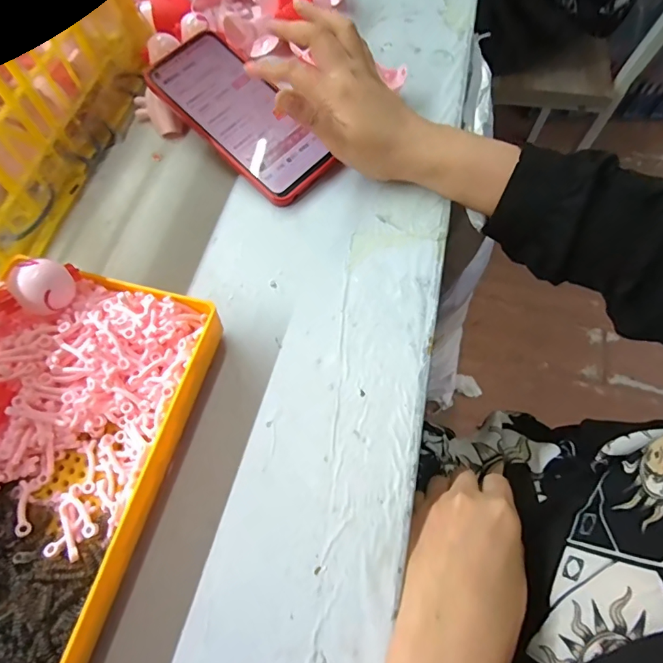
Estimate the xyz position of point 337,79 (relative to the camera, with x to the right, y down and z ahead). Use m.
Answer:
(0.005, -0.192, 0.336)

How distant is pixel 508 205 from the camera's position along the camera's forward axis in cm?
35.4

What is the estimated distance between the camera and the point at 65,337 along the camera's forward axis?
10.54 inches

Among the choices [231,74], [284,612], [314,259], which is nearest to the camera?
[284,612]

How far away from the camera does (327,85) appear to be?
0.34 m

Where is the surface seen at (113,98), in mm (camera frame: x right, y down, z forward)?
(-194, -207, 394)

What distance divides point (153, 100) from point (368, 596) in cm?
41.6

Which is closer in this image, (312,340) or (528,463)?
(312,340)

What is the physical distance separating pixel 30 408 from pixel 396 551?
230 millimetres

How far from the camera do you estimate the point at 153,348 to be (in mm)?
271

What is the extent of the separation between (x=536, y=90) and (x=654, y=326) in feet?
2.31

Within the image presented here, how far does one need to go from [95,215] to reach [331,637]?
347 millimetres

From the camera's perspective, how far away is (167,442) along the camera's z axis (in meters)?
0.26

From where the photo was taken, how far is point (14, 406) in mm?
254

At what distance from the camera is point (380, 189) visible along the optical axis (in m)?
0.36

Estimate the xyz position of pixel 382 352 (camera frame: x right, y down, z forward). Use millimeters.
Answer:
(36, 14, 311)

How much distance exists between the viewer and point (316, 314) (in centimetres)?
32.3

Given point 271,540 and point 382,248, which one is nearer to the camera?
point 271,540

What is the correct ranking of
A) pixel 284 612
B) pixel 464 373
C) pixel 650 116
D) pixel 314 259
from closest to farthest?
pixel 284 612, pixel 314 259, pixel 464 373, pixel 650 116

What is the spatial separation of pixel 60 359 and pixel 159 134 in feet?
0.77

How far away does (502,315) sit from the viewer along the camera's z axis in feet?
3.62

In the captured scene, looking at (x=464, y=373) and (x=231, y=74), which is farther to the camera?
(x=464, y=373)

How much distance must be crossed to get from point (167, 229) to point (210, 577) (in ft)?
0.85
